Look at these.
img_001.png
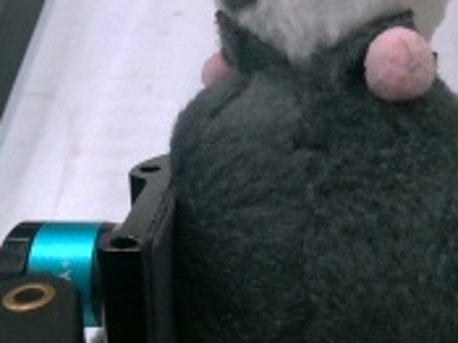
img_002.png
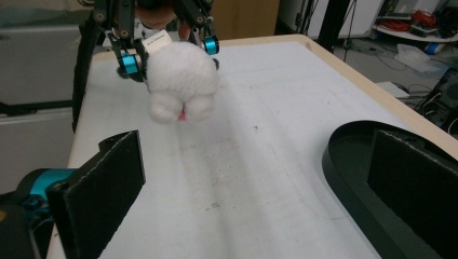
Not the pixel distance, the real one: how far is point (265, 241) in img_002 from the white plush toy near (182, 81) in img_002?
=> Roughly 7.2 inches
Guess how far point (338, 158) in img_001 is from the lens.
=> Roughly 2.6 inches
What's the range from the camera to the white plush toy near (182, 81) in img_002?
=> Roughly 5.5 inches
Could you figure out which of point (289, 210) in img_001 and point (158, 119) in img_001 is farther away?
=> Point (158, 119) in img_001
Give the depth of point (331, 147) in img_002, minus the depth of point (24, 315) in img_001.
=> 10.6 inches
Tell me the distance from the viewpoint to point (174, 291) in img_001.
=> Roughly 3.0 inches
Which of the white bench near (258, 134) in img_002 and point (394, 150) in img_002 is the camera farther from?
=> The white bench near (258, 134) in img_002
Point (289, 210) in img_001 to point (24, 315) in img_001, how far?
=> Roughly 1.2 inches
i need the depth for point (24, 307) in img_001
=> Roughly 2.6 inches
